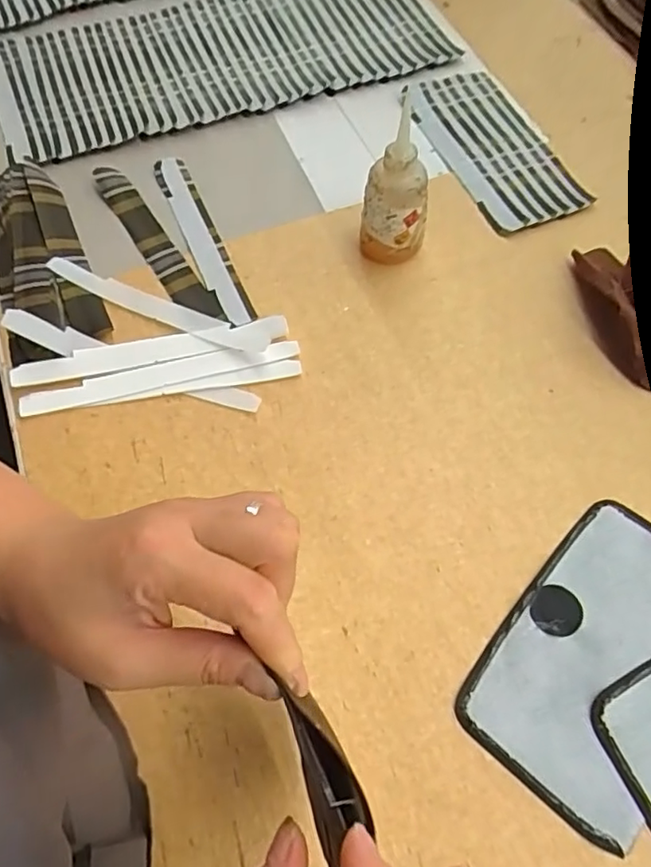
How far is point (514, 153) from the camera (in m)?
0.670
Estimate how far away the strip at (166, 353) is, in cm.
56.9
